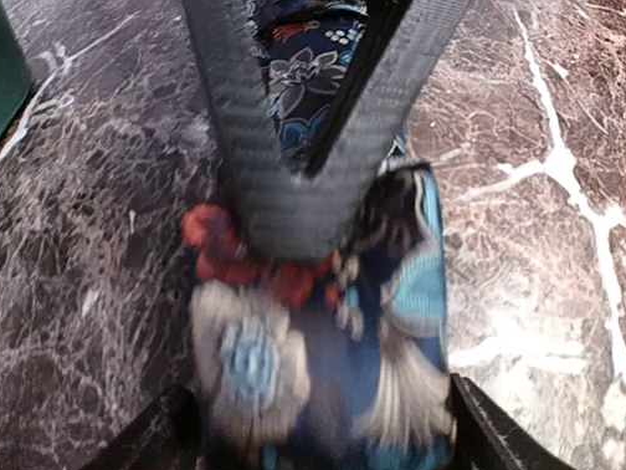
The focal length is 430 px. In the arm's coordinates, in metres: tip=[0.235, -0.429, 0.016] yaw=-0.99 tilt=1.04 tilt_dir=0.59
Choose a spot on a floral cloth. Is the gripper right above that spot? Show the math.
Floral cloth: at (322, 371)
Spot straight below the gripper: (320, 405)
Error right in the image ≈ 0.001 m
Error up in the image ≈ 0.002 m
Image right, in the arm's axes = (cos(yaw), sin(yaw)) = (cos(-0.99), sin(-0.99)) = (0.549, -0.836)
Image up, in the arm's axes = (-sin(yaw), cos(yaw)) = (0.836, 0.549)
Move = error right * image right + error up * image up = 0.001 * (0.549, -0.836) + 0.002 * (0.836, 0.549) = (0.002, 0.000) m
New position = tip + move = (0.235, -0.429) + (0.002, 0.000) = (0.237, -0.429) m
Distance to move = sqrt(0.002^2 + 0.000^2) = 0.002 m
Lined up (within 0.02 m)? 0.002 < 0.02, so yes
